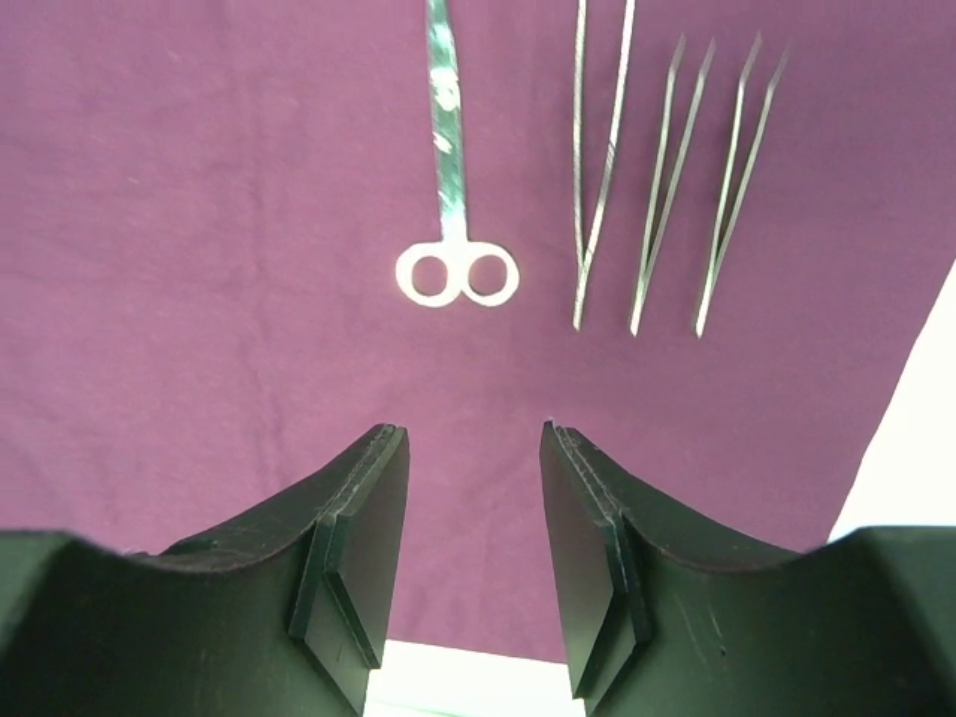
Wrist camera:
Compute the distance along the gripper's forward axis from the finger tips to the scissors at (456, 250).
The forward distance from the fingertips along the tool axis to the scissors at (456, 250) is 12.3 cm.

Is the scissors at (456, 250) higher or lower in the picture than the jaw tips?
The scissors at (456, 250) is higher in the picture.

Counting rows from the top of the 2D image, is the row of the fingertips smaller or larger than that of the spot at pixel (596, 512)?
The row number is smaller for the fingertips.

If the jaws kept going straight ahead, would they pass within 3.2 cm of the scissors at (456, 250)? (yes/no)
no

